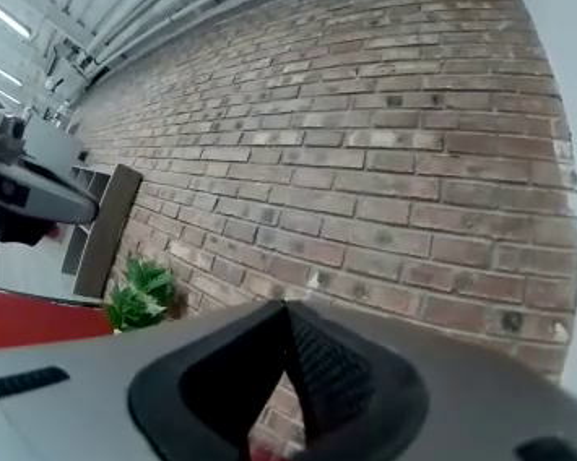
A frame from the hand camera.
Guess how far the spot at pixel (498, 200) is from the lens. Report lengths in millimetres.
402 millimetres

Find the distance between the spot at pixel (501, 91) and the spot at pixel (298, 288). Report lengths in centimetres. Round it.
69 centimetres

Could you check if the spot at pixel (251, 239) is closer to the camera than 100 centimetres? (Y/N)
Y

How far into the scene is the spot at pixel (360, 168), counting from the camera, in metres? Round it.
0.56 metres

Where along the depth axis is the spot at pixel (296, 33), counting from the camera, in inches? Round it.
31 inches

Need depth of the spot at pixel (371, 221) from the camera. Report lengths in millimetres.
527 millimetres

